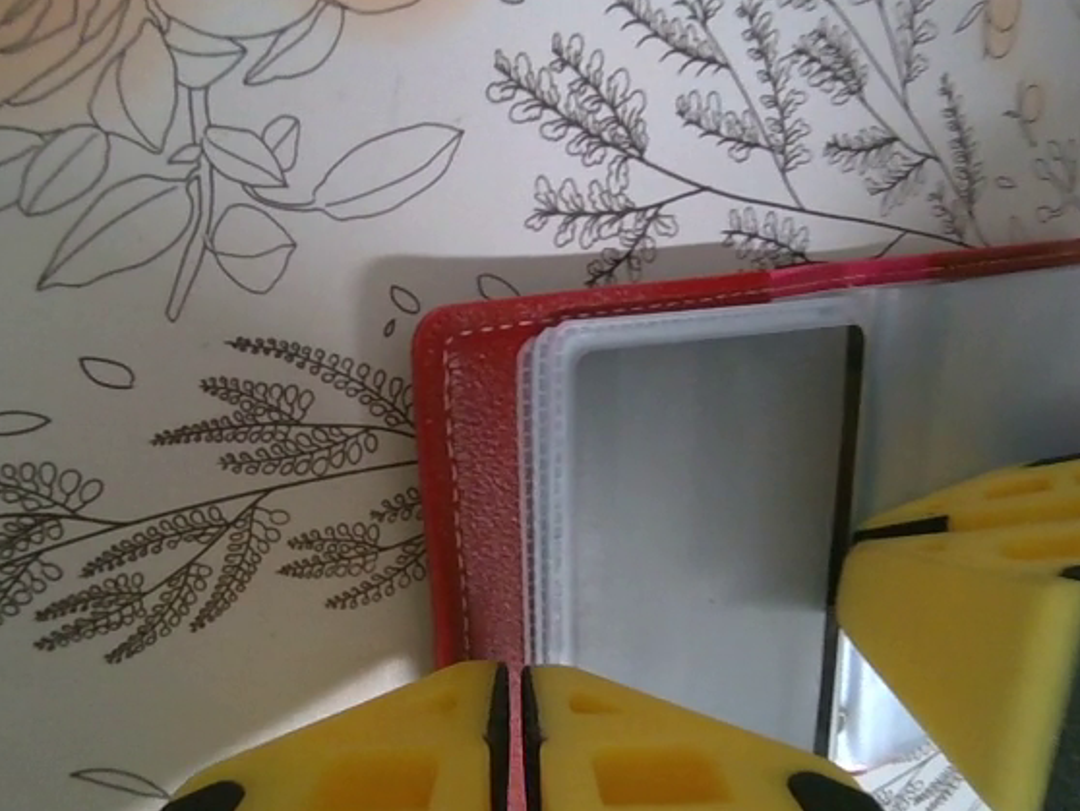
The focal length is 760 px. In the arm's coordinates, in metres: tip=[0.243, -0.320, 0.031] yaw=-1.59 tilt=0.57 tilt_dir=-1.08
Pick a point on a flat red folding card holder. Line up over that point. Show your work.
Flat red folding card holder: at (473, 479)
Spot straight below the gripper: (480, 663)
Gap right in the picture ≈ 0.000 m
Gap up in the picture ≈ 0.026 m
Picture right, in the arm's axes = (cos(yaw), sin(yaw)) = (cos(-1.59), sin(-1.59)) = (-0.019, -1.000)
Picture up, in the arm's axes = (-sin(yaw), cos(yaw)) = (1.000, -0.019)
Move = gap right × picture right + gap up × picture up = 0.000 × (-0.019, -1.000) + 0.026 × (1.000, -0.019) = (0.026, 0.000) m
Goal = tip + move = (0.243, -0.320) + (0.026, 0.000) = (0.269, -0.320) m
Distance to move = √(0.026² + 0.000²) = 0.026 m
Lined up to begin with (within 0.02 m)? 0.026 ≥ 0.02, so no
